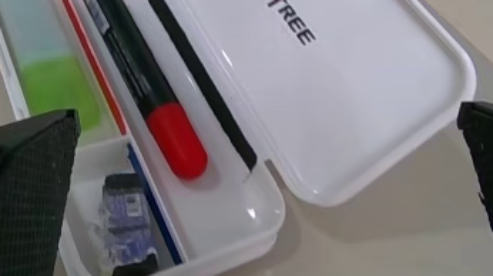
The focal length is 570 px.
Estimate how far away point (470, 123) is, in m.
0.099
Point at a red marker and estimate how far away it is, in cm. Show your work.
Position in the image: (158, 105)
Edge pixels: (127, 86), (158, 70)
Size in the image = sqrt((158 - 127)^2 + (86 - 70)^2) = 35 px
Physical size ≈ 1.6 cm
Depth = focal length * physical size / size in the image = 570 * 1.6 / 35 = 26.1 cm
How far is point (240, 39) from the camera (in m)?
0.268
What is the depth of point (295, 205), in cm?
24.5
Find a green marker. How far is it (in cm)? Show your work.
Position in the image: (54, 80)
Edge pixels: (12, 56), (65, 39)
Size in the image = sqrt((65 - 12)^2 + (56 - 39)^2) = 56 px
Physical size ≈ 2.5 cm
Depth = focal length * physical size / size in the image = 570 * 2.5 / 56 = 25.4 cm
